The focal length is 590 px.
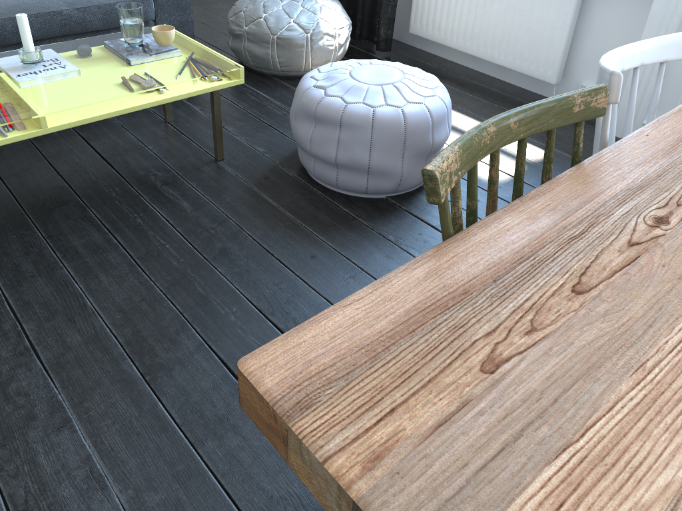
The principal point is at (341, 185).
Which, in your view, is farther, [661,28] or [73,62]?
[73,62]

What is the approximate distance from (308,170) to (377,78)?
43cm

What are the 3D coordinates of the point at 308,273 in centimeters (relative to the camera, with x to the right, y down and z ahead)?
(-10, 27, 179)

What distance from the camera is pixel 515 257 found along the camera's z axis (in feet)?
2.46

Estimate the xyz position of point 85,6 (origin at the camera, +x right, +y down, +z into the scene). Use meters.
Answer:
(-1.22, -0.86, 2.81)

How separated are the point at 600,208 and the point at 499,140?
6.9 inches

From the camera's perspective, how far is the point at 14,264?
5.76 feet

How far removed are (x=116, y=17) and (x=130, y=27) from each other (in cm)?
81

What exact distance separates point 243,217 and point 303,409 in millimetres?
1511

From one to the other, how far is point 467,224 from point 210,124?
190 cm

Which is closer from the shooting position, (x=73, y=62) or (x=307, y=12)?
(x=307, y=12)

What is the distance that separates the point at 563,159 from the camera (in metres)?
2.49

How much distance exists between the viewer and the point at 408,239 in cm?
196

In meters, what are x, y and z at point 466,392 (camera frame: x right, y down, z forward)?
(0.12, 0.20, 0.57)

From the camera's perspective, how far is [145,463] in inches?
49.0

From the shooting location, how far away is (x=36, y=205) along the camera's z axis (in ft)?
6.60

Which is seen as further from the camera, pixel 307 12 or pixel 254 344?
pixel 307 12

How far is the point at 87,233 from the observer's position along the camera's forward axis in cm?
190

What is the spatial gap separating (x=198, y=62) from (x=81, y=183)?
946cm

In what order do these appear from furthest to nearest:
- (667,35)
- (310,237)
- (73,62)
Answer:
(73,62), (310,237), (667,35)

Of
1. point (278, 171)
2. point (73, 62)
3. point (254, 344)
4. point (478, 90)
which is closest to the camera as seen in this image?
point (254, 344)

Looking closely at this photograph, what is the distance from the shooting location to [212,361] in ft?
4.87

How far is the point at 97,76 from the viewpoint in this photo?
35.2 ft
